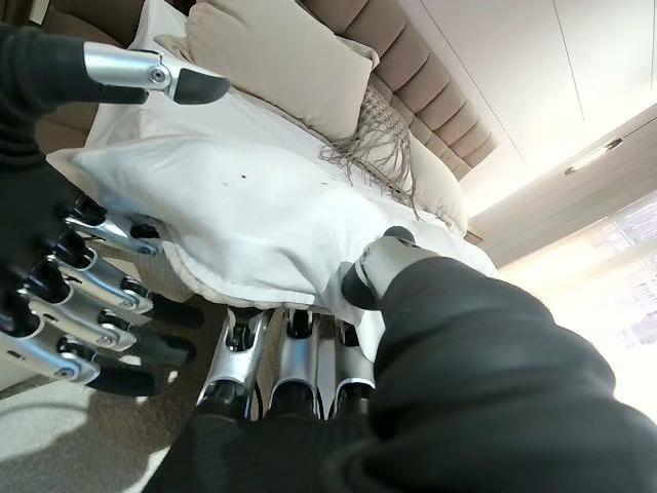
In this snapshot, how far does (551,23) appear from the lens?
1.424 metres

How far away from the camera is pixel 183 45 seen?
74.0 cm

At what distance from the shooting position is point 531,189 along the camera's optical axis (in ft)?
8.015

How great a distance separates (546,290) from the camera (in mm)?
2449

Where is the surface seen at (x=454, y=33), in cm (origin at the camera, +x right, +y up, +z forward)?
(57.6, 94.9, 139.0)

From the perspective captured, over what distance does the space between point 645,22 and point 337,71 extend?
1.653 m

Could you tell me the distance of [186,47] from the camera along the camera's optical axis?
0.740 meters

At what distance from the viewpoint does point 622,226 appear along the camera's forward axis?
2042 mm

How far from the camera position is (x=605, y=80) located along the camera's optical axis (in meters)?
1.746

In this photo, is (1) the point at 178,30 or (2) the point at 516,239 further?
(2) the point at 516,239

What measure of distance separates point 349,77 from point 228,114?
1.706 feet

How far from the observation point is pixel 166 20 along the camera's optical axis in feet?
2.516

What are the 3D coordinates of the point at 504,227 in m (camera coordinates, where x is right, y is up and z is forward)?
(1.514, 0.179, 2.632)

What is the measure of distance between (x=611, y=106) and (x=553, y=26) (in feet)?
2.823

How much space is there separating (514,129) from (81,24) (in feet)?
7.065

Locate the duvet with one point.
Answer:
(237, 204)

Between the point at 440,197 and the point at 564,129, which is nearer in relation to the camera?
the point at 440,197

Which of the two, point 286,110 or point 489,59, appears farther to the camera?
point 489,59
